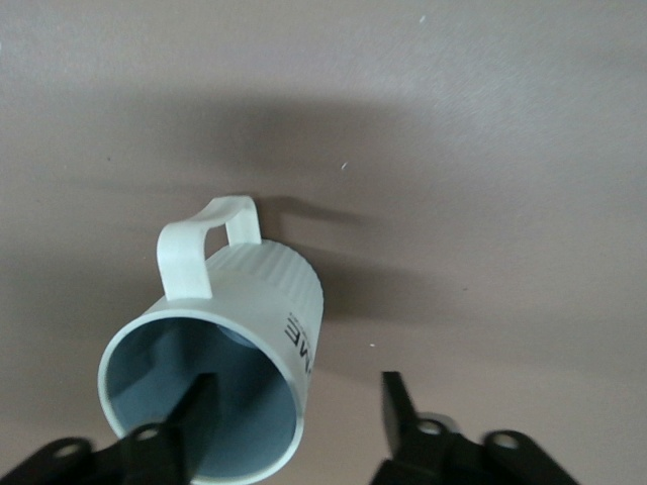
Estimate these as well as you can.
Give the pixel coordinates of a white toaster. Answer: white toaster not found
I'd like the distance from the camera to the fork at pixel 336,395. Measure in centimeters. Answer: not in frame
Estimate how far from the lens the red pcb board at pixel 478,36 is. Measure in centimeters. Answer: no red pcb board in view
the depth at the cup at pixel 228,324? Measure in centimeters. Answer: 13.4
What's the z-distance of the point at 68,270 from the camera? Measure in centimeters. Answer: 23.8
